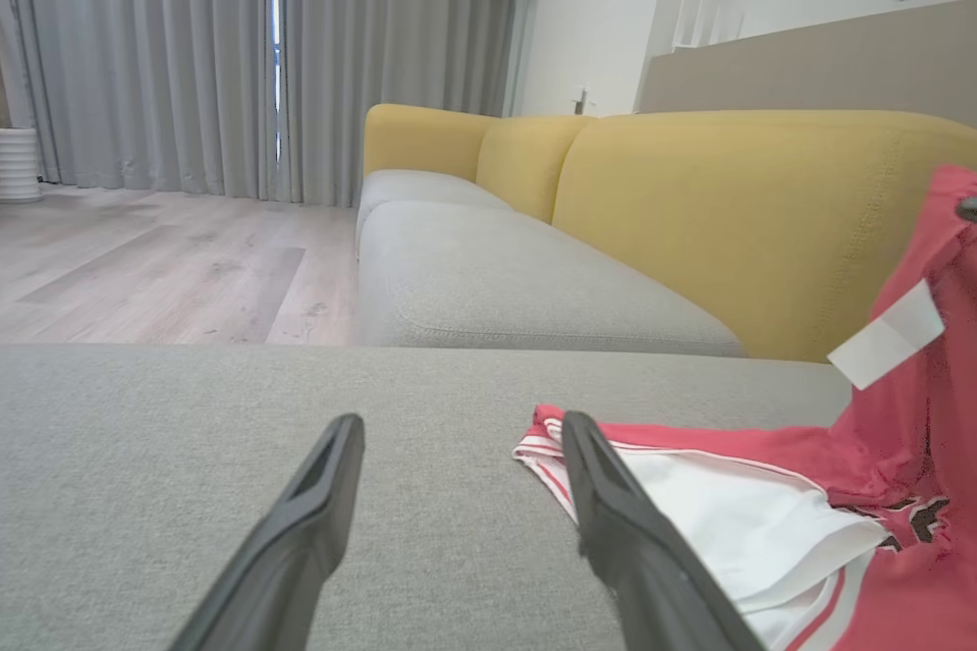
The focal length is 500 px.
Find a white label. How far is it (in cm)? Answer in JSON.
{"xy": [905, 327], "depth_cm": 25.0}
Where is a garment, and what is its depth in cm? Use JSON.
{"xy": [936, 459], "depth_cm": 26.3}
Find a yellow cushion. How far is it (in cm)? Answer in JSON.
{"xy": [756, 205], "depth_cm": 79.6}
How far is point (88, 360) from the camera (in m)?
0.37
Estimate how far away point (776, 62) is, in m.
1.13
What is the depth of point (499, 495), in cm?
26.7
